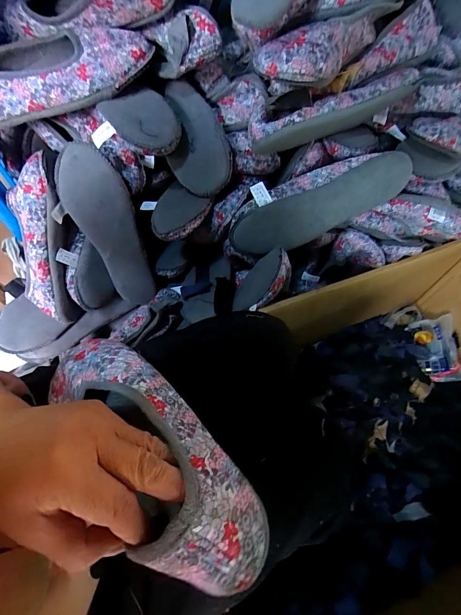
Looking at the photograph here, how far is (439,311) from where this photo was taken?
737 mm

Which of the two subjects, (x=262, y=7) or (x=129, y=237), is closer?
(x=262, y=7)

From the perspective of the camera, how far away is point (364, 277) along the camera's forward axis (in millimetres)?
537

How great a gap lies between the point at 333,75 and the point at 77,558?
50.0 cm

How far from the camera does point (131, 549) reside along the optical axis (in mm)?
179

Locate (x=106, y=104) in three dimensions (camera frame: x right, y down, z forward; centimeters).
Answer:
(-15.5, -25.2, 40.5)

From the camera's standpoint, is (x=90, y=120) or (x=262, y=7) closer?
(x=262, y=7)

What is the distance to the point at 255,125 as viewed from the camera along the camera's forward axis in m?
0.421

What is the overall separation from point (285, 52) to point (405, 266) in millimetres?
373

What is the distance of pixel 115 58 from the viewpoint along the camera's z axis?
384mm

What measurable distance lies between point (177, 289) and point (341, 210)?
0.306m

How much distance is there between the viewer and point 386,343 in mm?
724

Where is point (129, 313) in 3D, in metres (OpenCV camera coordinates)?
(-0.187, 0.011, 0.604)

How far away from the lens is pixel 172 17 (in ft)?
1.277

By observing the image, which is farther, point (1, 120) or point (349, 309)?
point (349, 309)

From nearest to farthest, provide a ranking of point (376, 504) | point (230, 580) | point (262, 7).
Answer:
1. point (230, 580)
2. point (262, 7)
3. point (376, 504)

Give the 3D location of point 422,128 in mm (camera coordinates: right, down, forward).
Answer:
(266, -248, 452)

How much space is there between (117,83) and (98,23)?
66 millimetres

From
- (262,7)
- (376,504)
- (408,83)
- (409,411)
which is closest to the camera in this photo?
(262,7)

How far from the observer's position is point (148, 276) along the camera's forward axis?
0.544 m

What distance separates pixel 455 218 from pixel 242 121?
1.064 ft

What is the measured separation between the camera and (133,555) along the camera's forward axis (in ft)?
0.586

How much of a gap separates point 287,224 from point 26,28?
41.4 centimetres
